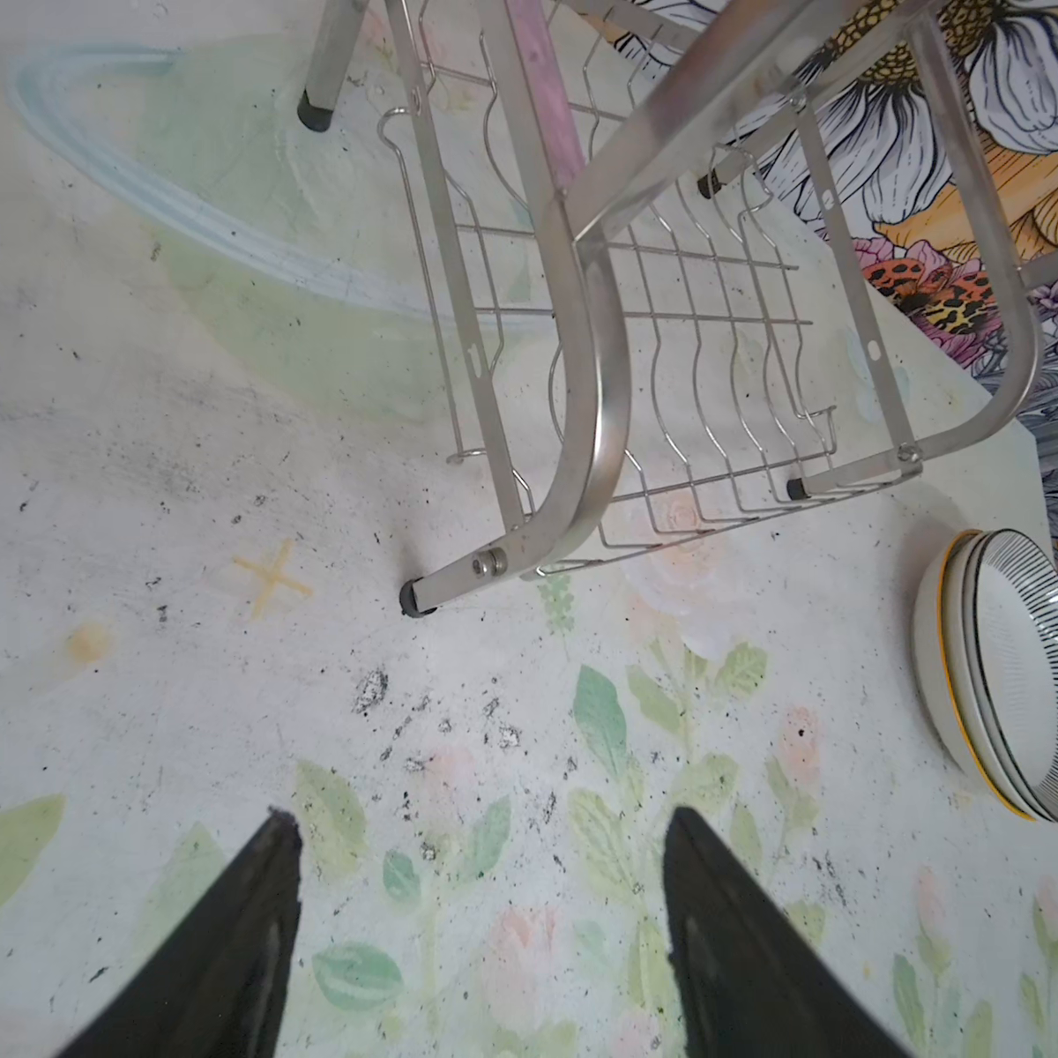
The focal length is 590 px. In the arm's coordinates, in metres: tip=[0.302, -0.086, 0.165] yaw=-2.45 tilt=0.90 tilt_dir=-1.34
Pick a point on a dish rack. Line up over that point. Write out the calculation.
Dish rack: pixel (633, 192)
Going straight down, the gripper lands at: (274, 774)
Gap right in the image: about 0.028 m
Gap up in the image: about 0.121 m
Image right, in the arm's axes = (cos(yaw), sin(yaw)) = (cos(-2.45), sin(-2.45)) = (-0.770, -0.638)
Image up, in the arm's axes = (-sin(yaw), cos(yaw)) = (0.638, -0.770)
Move = gap right * image right + gap up * image up = 0.028 * (-0.770, -0.638) + 0.121 * (0.638, -0.770) = (0.056, -0.111) m
Goal = tip + move = (0.302, -0.086) + (0.056, -0.111) = (0.358, -0.197) m
Length of the move = sqrt(0.056^2 + (-0.111)^2) = 0.124 m
Lined up to begin with (within 0.02 m)? 0.124 >= 0.02, so no
